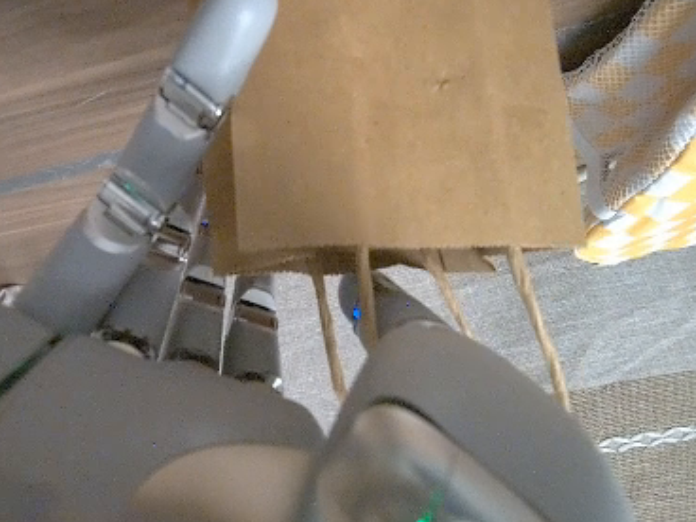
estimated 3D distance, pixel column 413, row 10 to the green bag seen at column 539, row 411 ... no green bag in this image
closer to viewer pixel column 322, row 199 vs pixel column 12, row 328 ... pixel column 12, row 328
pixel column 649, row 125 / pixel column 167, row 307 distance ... 32.3 centimeters
